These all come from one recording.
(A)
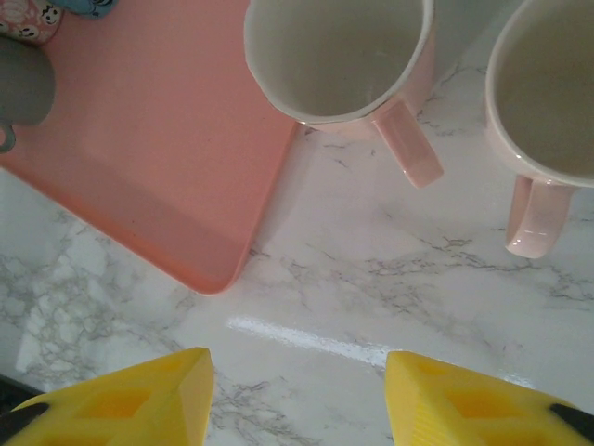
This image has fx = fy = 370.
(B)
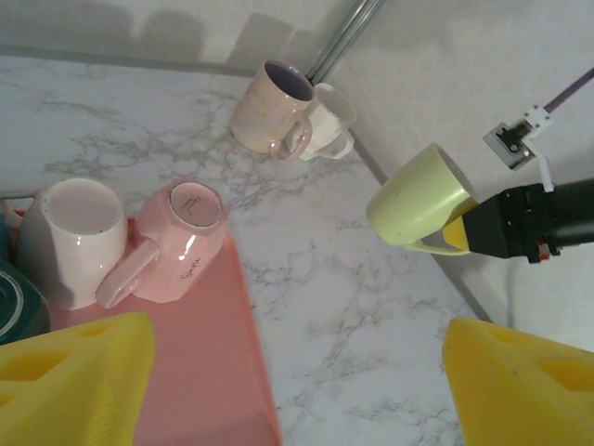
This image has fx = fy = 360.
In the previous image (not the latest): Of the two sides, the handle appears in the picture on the right.
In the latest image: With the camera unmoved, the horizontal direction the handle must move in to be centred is right.
